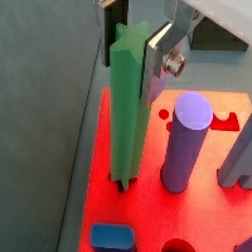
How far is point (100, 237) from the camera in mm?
178

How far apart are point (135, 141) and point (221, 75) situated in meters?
0.300

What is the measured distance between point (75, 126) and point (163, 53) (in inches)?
9.95

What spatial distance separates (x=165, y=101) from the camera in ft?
1.017

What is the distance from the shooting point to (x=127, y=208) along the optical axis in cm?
24.0

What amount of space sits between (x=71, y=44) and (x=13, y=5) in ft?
0.359

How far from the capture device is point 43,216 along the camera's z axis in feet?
0.852

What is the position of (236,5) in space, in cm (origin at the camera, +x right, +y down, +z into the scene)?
(3.6, -2.9, 6.3)

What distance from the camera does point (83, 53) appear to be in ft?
1.309

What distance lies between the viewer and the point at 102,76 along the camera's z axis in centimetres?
41.1

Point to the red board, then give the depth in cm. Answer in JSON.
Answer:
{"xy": [144, 209], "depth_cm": 23.9}

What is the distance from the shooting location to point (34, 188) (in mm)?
260

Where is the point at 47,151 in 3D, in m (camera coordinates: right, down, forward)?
(-0.116, 0.028, 0.286)

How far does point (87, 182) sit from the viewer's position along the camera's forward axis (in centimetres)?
30.7

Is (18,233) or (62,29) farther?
(62,29)

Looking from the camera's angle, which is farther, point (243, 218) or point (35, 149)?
point (35, 149)

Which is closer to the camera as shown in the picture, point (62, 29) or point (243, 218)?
point (243, 218)

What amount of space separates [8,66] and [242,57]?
44.6 cm
